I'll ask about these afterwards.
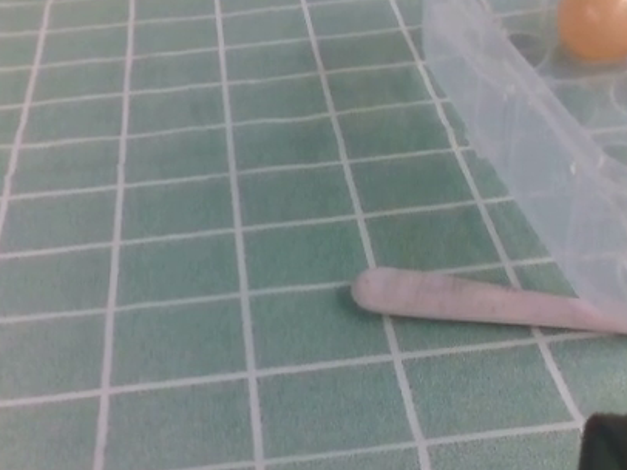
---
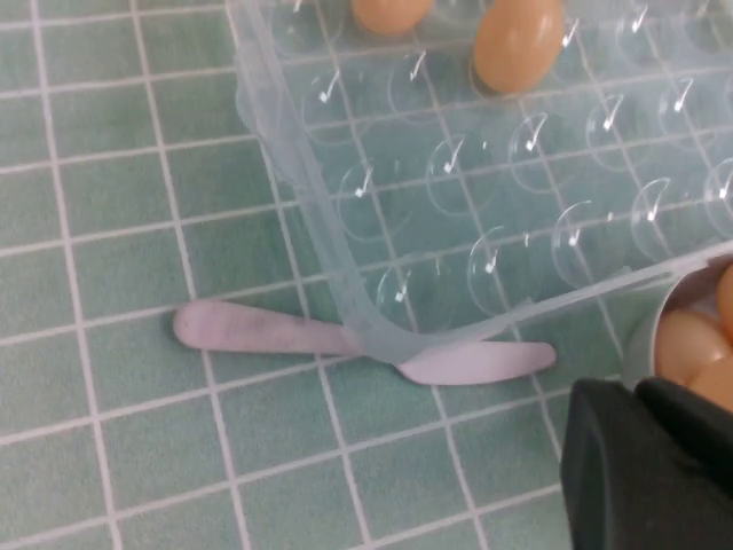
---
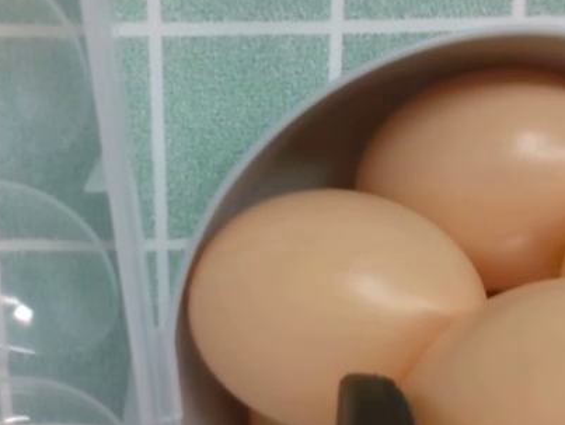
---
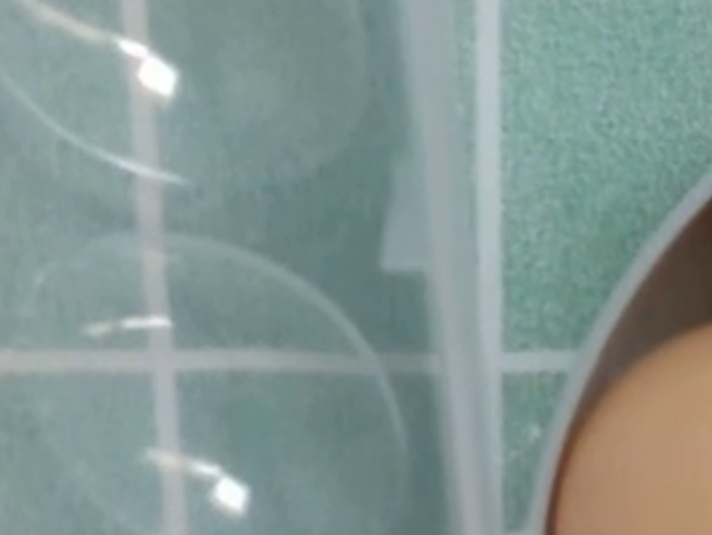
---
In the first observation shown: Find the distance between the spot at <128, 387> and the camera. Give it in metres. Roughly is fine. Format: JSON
{"estimate_m": 0.30}
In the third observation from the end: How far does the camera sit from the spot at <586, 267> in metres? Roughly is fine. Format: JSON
{"estimate_m": 0.34}
